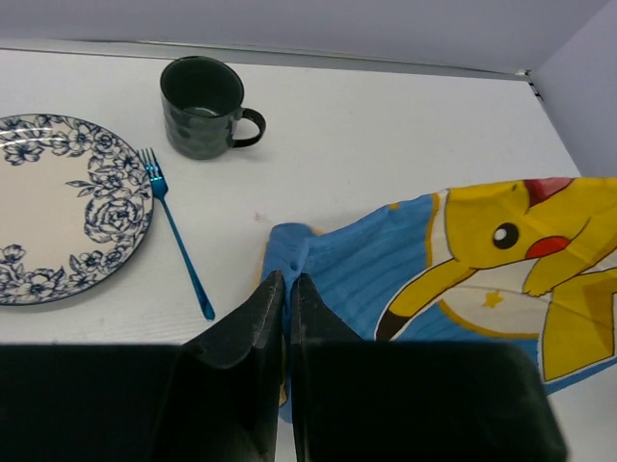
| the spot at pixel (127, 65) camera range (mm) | 499 |
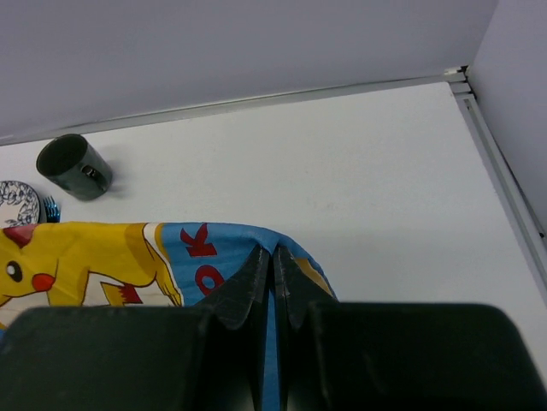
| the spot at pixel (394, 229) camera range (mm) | 482 |
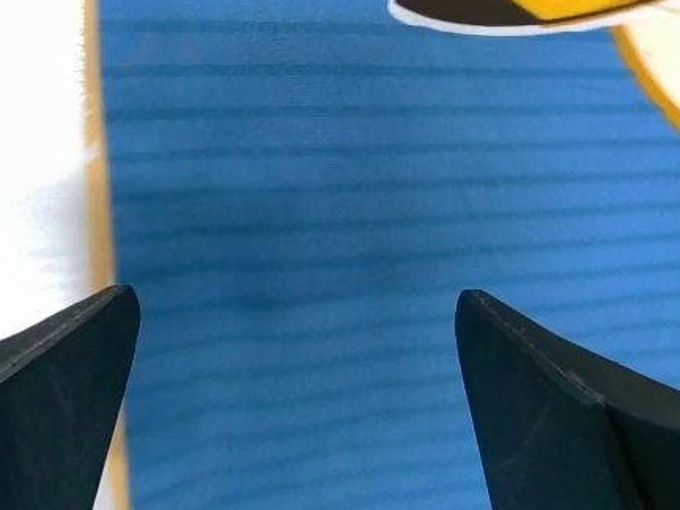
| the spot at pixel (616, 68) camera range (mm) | 203 |
